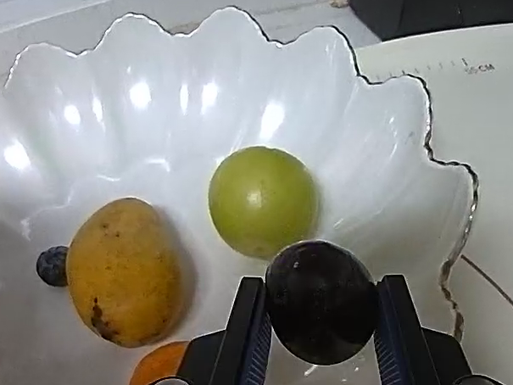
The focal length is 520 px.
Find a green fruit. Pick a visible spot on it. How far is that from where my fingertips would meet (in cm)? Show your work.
Where the fingertips would meet: pixel (324, 298), depth ~ 12.9 cm
Green fruit: pixel (263, 192), depth ~ 21.2 cm
Ahead = object depth - fingertip depth = 21.2 - 12.9 = 8.3 cm
Right of the fingertips ~ -2.4 cm
Down from the fingertips ~ -2.1 cm
Total distance = sqrt(ahead**2 + right**2 + down**2) = sqrt(8.3**2 + (-2.4)**2 + (-2.1)**2) = 8.9 cm
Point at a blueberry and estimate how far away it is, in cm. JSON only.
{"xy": [51, 265], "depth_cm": 21.7}
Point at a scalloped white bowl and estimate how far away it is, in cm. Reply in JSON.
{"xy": [145, 112], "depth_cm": 28.7}
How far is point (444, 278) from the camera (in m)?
0.161
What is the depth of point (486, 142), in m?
0.305
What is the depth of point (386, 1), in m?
0.376
